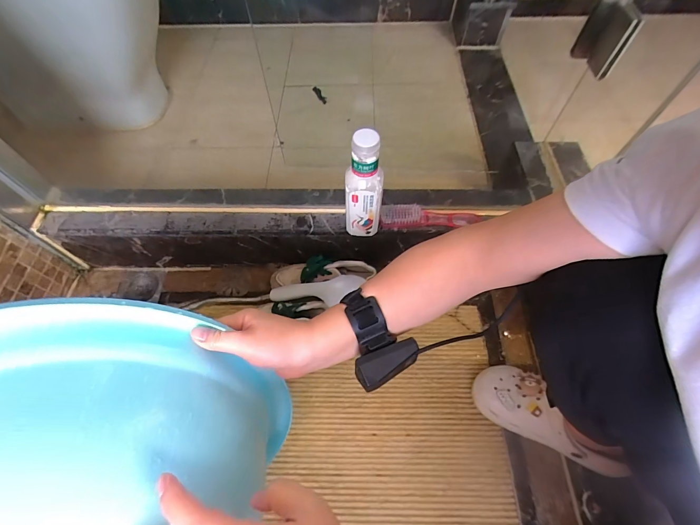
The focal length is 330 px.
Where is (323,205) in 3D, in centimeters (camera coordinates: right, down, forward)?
(-5.2, -11.3, 65.1)

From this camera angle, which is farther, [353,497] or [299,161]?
[299,161]

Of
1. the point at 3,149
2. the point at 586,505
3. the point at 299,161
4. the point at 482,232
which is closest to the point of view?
the point at 482,232

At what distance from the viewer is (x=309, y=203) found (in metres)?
0.651

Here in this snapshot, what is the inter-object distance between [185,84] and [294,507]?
1.177m

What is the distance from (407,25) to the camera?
1.205 metres

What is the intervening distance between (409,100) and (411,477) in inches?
39.69

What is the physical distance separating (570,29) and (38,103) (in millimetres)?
1599

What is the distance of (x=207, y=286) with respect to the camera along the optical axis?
0.730 meters

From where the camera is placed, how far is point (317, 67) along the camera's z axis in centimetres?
115.5

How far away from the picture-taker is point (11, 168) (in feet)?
1.887

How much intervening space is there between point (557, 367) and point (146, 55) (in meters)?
1.130

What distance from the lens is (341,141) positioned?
3.149ft

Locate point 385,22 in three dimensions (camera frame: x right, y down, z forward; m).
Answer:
(0.133, -0.912, 1.257)

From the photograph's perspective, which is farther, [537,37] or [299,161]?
[537,37]

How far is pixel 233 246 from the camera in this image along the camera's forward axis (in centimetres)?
67.5

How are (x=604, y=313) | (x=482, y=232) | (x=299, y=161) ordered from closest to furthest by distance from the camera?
(x=604, y=313)
(x=482, y=232)
(x=299, y=161)

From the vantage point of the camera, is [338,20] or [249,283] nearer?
[249,283]

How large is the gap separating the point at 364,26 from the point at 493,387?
50.41 inches

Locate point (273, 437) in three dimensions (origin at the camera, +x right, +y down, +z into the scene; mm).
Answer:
(-104, 239, 451)

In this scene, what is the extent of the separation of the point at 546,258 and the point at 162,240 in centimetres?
66.0

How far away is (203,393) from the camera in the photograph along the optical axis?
0.959 feet

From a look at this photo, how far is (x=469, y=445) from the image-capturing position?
562 mm
